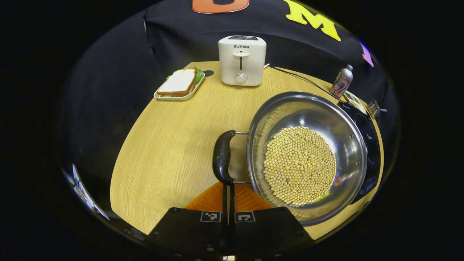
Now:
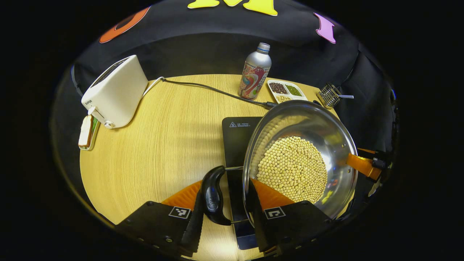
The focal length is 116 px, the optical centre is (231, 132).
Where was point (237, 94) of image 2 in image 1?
[329, 92]
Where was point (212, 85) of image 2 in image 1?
[313, 81]
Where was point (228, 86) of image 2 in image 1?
[321, 85]
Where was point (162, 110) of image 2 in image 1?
[287, 86]
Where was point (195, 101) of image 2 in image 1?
[308, 88]
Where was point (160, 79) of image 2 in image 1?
[268, 65]
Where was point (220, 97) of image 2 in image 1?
[322, 91]
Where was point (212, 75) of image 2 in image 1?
[308, 75]
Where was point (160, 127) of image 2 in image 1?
hidden
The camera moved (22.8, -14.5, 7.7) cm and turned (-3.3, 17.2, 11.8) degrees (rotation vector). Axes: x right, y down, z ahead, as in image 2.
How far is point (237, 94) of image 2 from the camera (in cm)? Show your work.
Match in image 1: (329, 92)
Lens distortion: too large to triangulate
Estimated depth ≈ 32.7 cm
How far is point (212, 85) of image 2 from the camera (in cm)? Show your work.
Match in image 1: (313, 81)
Lens distortion: too large to triangulate
Estimated depth ≈ 33.9 cm
